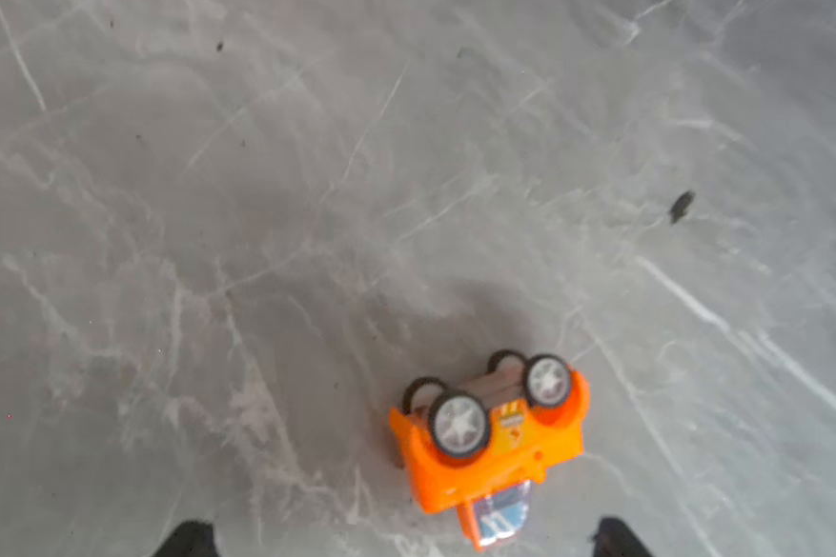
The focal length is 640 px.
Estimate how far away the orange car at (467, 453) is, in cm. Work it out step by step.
True size ≈ 4.2 cm
Edges: (422, 509), (549, 354)
Size in the image = √((549 - 422)² + (509 - 354)²) = 200 px
Depth = focal length × true size / size in the image = 640 × 4.2 / 200 = 13.4 cm
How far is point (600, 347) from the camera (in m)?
0.176
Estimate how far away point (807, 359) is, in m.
0.185
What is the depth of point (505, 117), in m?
0.185
